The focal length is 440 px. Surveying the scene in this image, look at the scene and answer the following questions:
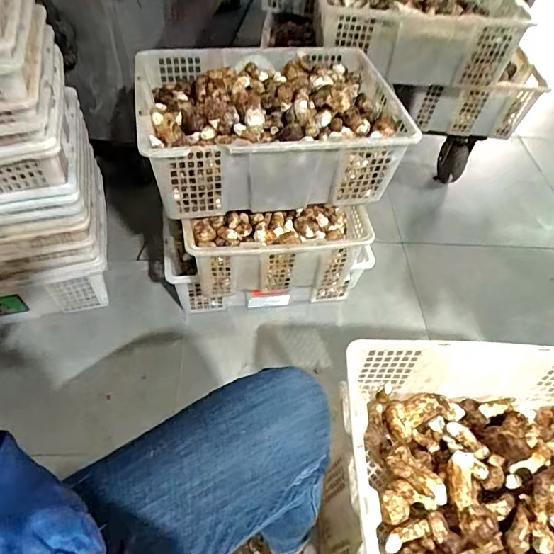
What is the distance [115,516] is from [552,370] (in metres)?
0.69

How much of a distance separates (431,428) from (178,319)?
64.9 centimetres

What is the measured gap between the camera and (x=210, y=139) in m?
0.74

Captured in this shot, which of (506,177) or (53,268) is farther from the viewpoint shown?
(506,177)

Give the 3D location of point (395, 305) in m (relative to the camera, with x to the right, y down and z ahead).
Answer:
(0.293, 0.071, 1.084)

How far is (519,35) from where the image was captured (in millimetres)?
916

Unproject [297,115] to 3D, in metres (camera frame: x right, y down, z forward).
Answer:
(0.033, -0.269, 0.727)

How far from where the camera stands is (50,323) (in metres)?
1.05

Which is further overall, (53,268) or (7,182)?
(53,268)

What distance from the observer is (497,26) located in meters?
0.89

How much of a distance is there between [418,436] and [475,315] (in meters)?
0.50

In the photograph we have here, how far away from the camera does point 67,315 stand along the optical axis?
1.05 m

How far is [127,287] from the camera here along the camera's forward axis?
1.06 meters

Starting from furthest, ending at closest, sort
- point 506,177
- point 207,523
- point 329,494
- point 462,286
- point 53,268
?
point 506,177
point 462,286
point 53,268
point 329,494
point 207,523

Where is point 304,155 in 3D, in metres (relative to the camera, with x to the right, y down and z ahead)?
(0.045, -0.200, 0.723)

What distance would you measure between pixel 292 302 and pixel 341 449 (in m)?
0.40

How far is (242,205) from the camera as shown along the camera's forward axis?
81.2cm

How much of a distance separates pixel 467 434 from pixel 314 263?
389 millimetres

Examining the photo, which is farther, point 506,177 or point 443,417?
point 506,177

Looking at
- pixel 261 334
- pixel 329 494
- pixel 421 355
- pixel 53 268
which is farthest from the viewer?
pixel 261 334

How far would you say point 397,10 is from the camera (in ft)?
2.84

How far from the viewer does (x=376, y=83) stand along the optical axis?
32.24 inches

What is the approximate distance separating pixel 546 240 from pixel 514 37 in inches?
24.35
